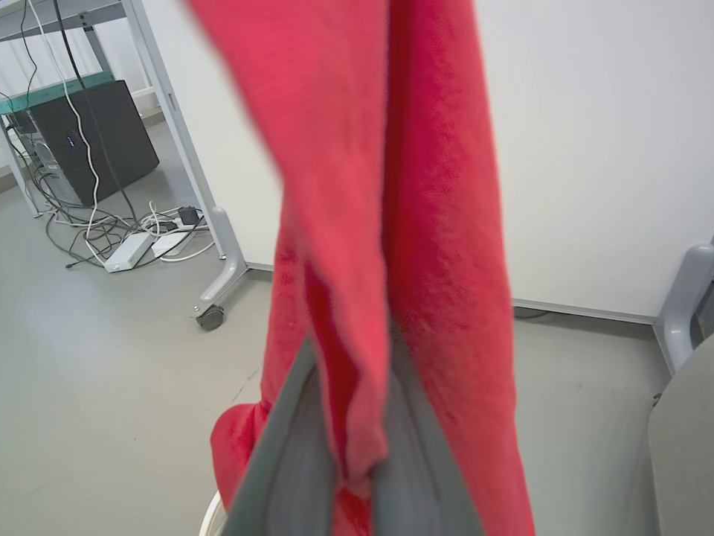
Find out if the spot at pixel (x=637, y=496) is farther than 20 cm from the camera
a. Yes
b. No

a. Yes

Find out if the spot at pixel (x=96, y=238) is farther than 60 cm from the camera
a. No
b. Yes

b. Yes

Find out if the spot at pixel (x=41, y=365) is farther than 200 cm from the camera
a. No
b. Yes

a. No

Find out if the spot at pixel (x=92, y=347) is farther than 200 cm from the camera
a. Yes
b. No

b. No

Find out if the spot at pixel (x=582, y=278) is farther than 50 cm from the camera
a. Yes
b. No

a. Yes

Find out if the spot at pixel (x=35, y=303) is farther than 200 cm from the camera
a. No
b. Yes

a. No

